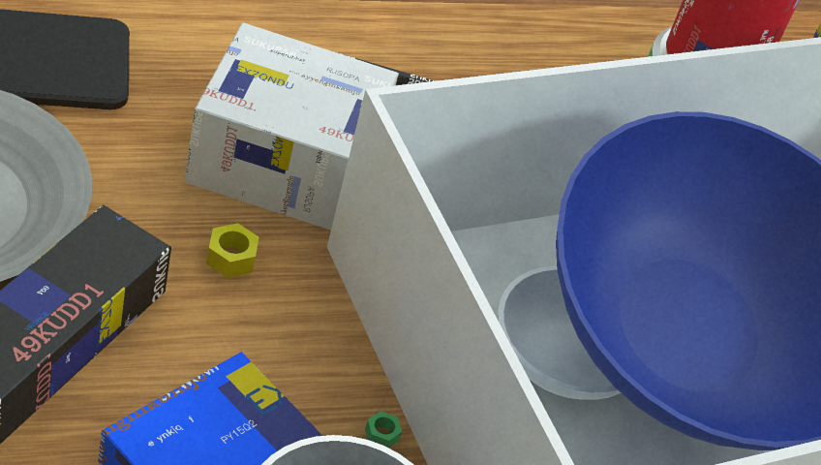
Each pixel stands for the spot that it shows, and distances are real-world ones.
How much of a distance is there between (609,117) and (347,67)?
15.3cm

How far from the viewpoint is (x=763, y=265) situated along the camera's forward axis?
88.6 centimetres

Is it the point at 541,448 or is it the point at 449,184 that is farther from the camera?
the point at 449,184

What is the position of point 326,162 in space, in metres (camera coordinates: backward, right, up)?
(-0.872, -0.046, 0.038)

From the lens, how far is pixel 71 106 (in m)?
0.931

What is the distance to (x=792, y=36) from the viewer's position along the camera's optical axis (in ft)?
3.711

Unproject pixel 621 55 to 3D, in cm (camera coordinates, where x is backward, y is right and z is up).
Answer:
(-107.5, 14.2, 11.9)

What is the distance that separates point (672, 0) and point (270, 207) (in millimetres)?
1614

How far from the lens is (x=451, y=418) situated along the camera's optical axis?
772 millimetres

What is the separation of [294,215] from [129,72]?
14.9 cm

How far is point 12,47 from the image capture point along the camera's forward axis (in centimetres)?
94.5

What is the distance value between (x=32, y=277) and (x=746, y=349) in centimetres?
38.0

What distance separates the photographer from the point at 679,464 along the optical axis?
2.749 ft

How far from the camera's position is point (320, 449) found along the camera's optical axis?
28.01 inches

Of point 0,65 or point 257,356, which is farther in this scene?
point 0,65

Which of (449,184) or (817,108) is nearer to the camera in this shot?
(449,184)

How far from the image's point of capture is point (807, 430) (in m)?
0.805
